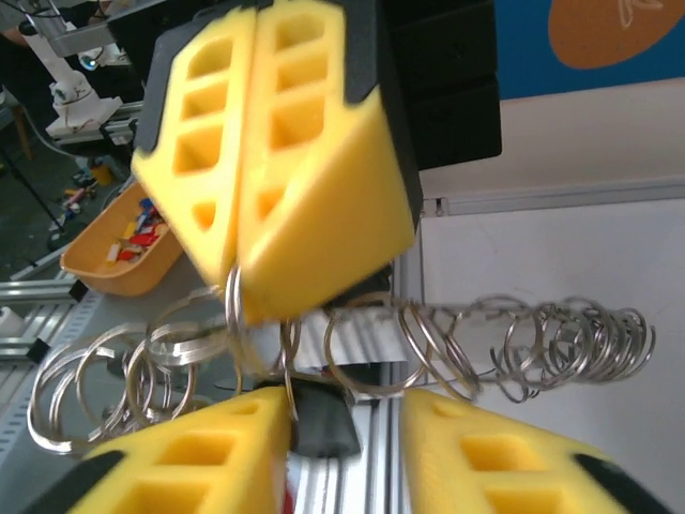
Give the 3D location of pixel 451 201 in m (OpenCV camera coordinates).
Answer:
(0.188, -0.093, 0.712)

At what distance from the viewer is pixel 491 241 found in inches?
23.71

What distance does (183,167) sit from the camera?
3.12 inches

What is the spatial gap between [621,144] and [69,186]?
3.037 m

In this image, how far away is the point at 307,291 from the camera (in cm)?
7.1

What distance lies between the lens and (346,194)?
68 mm

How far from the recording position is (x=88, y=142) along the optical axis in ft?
3.761

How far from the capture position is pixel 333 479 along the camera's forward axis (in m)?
0.423

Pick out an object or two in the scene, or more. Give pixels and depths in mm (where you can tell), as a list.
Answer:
- tray (102, 258): 710 mm
- keyring (232, 322)
- black key (322, 423)

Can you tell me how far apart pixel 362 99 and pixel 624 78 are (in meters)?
0.683

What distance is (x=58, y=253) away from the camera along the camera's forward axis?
218.2cm

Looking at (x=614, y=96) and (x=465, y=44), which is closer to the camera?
(x=465, y=44)

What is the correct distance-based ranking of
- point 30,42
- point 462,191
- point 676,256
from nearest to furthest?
point 676,256
point 462,191
point 30,42

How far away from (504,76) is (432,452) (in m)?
0.637

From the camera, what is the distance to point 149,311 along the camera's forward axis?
0.634 metres

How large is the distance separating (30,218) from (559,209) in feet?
9.584

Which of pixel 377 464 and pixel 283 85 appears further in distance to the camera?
pixel 377 464

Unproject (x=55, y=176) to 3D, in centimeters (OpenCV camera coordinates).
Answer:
(-195.9, -55.5, 286.1)
